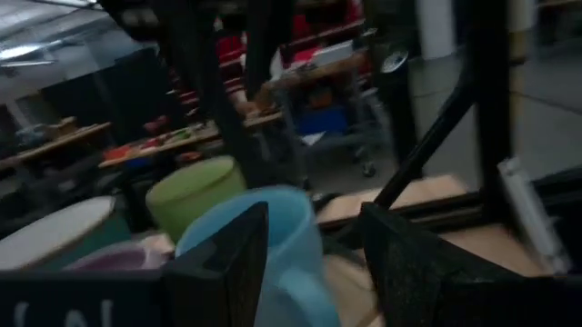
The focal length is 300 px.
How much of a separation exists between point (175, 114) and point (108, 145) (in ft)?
3.007

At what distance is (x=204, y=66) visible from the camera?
0.212 m

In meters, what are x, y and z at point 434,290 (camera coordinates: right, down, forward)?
(0.030, 0.027, 0.062)

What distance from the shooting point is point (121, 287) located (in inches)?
1.37

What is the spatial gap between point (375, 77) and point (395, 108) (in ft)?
4.782

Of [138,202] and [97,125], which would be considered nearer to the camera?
[138,202]

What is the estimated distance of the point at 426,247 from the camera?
7.0cm

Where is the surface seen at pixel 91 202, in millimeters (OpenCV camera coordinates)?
(-173, 31, 250)

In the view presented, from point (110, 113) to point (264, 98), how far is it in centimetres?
225.7

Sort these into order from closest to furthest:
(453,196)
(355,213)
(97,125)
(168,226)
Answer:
1. (168,226)
2. (453,196)
3. (355,213)
4. (97,125)

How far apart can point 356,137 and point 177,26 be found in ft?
8.108

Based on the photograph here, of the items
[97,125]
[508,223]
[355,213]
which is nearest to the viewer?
[508,223]

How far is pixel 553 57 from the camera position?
148.36 inches

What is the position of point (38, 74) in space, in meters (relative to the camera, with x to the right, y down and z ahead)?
(-3.283, -1.189, 3.757)

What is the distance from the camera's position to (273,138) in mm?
2813

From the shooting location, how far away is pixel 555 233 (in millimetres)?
428

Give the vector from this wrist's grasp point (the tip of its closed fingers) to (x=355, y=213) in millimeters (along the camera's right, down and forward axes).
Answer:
(114, 76, 478)

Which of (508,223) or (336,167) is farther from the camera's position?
(336,167)

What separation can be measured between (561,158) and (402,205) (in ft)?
6.775

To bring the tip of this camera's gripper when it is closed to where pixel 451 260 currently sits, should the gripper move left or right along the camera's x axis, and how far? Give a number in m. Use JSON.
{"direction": "right", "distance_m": 0.025}

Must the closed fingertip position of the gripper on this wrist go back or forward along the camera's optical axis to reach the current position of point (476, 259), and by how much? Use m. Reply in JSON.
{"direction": "back", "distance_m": 0.045}

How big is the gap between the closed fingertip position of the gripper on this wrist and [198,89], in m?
0.156

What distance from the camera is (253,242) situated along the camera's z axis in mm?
79

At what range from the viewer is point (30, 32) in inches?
153.83

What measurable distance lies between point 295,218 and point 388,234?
12.0 centimetres

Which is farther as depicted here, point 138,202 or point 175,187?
point 138,202

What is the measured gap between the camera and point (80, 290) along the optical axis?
3.5cm
